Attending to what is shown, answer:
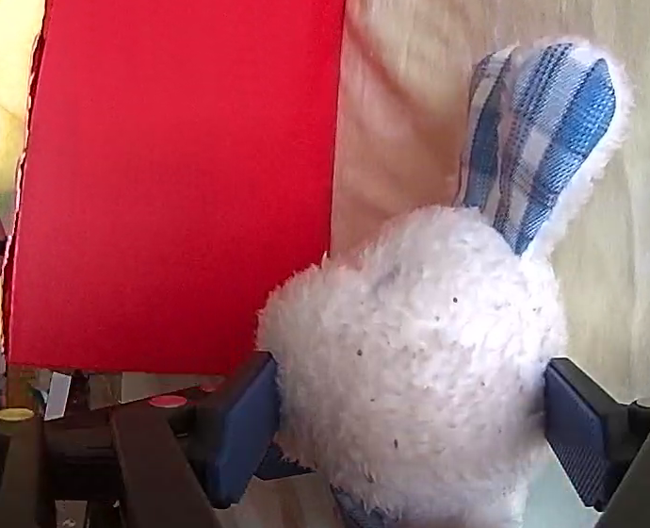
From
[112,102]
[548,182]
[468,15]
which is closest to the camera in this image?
[548,182]

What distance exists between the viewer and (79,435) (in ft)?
0.303

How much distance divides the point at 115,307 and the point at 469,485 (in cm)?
16.3

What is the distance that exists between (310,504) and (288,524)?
23 millimetres

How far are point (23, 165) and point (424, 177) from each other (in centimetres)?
14.3

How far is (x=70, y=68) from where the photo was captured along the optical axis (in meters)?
0.241

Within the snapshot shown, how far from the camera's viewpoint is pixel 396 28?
0.256 metres

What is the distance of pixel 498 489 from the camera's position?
12.6 cm

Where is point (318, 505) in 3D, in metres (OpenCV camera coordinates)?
(-0.004, 0.100, 0.280)

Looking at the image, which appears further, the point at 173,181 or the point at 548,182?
the point at 173,181

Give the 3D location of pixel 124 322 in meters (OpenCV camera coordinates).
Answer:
(-0.073, 0.022, 0.250)

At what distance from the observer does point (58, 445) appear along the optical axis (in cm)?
9.1

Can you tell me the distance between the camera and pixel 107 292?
24.7 centimetres

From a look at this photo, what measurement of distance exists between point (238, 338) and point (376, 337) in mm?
155

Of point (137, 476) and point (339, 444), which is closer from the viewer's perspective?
point (137, 476)

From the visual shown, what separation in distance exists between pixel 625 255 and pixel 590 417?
7.2 cm

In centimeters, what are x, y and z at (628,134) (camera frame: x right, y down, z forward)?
(7.4, -3.1, 15.8)

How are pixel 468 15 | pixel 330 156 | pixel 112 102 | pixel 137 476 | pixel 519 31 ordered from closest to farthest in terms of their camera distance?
pixel 137 476, pixel 519 31, pixel 468 15, pixel 112 102, pixel 330 156

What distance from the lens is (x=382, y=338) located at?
0.123 meters

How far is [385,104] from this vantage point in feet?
0.860

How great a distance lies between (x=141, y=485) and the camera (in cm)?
7.7

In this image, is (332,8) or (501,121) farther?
(332,8)
